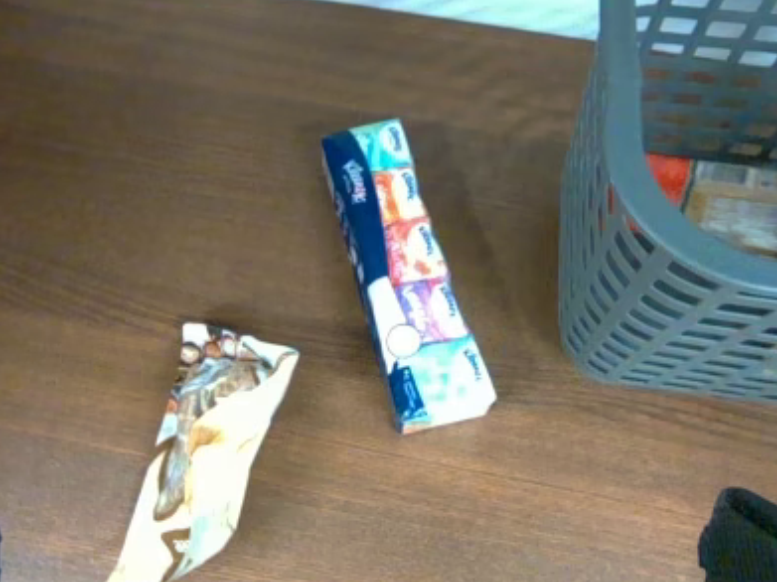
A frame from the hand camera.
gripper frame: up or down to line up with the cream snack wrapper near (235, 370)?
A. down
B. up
A.

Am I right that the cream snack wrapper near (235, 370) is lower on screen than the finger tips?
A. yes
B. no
B.

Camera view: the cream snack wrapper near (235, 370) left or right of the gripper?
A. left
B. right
A.

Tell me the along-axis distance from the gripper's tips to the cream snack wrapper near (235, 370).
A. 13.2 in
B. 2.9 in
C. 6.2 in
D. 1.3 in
A.

